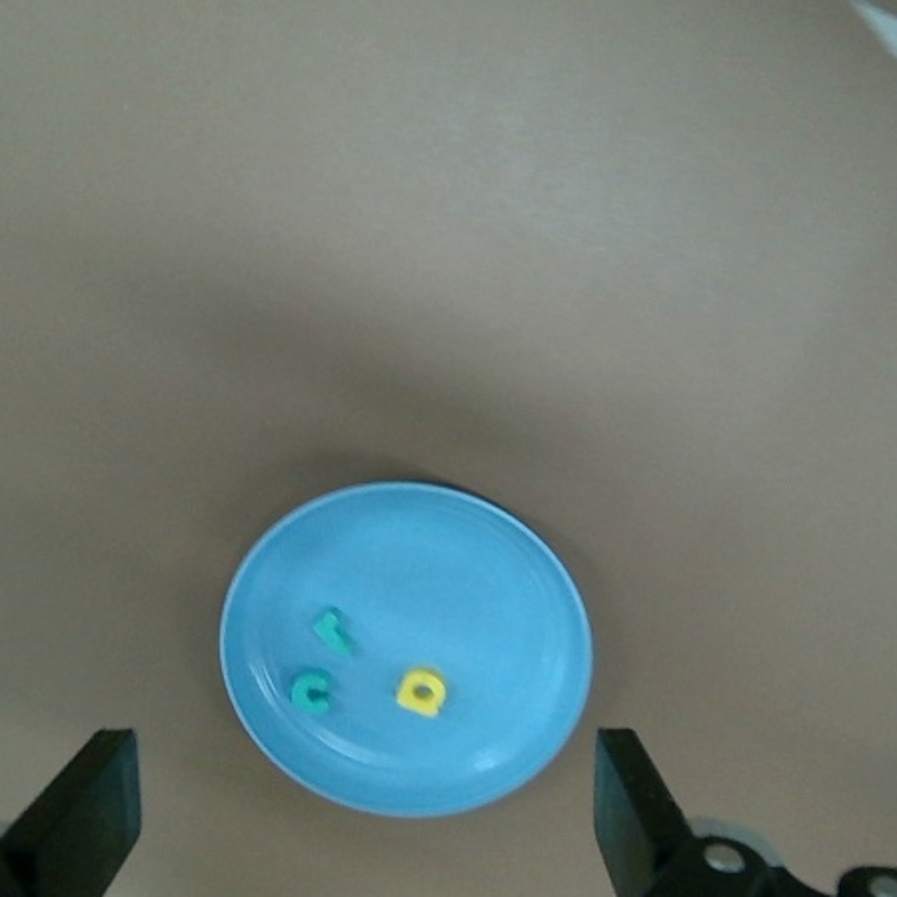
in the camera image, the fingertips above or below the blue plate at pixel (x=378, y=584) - below
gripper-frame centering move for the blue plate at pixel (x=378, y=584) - 1.1 cm left, 3.2 cm down
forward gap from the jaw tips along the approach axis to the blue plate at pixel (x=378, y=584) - 25.6 cm
